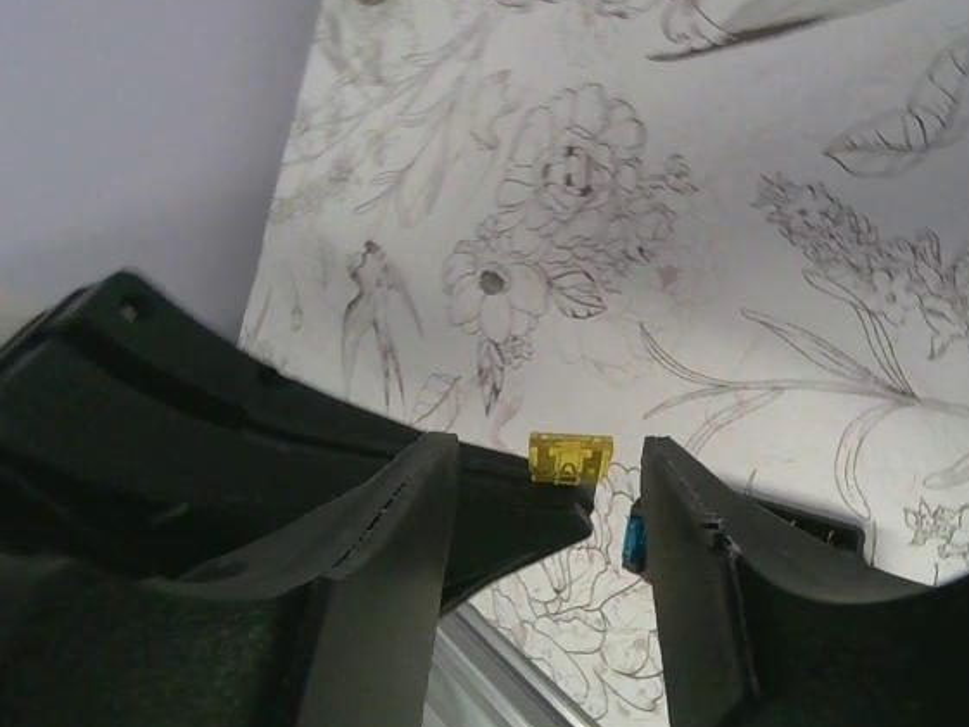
Sanity check: how long is the yellow fuse located at x=562, y=458 really?
=> ~0.7 inches
Estimate the real-world distance between the blue fuse located at x=634, y=553 and the yellow fuse located at x=562, y=458.
=> ~6.2 inches
